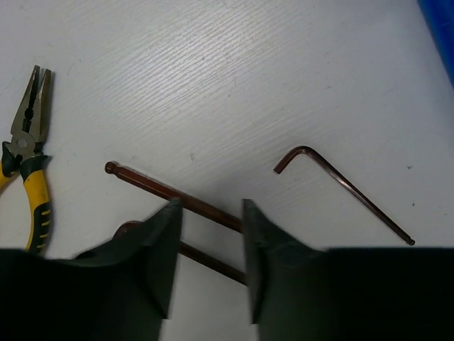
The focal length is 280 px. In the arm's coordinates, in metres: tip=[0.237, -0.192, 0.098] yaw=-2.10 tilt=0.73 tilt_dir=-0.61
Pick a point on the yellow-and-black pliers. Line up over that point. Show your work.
Yellow-and-black pliers: pixel (30, 167)
Where the gripper would land: (209, 177)
Error right in the image ~ -0.140 m
Error up in the image ~ 0.012 m
Image right, in the arm's axes = (cos(yaw), sin(yaw)) = (cos(-2.10), sin(-2.10)) = (-0.505, -0.863)
Image up, in the arm's axes = (-sin(yaw), cos(yaw)) = (0.863, -0.505)
Move = error right * image right + error up * image up = -0.140 * (-0.505, -0.863) + 0.012 * (0.863, -0.505) = (0.081, 0.115) m
Target = tip + move = (0.237, -0.192) + (0.081, 0.115) = (0.318, -0.077) m
Distance to move = sqrt(0.081**2 + 0.115**2) = 0.141 m
Lined up before moving (within 0.02 m)? 0.141 >= 0.02, so no
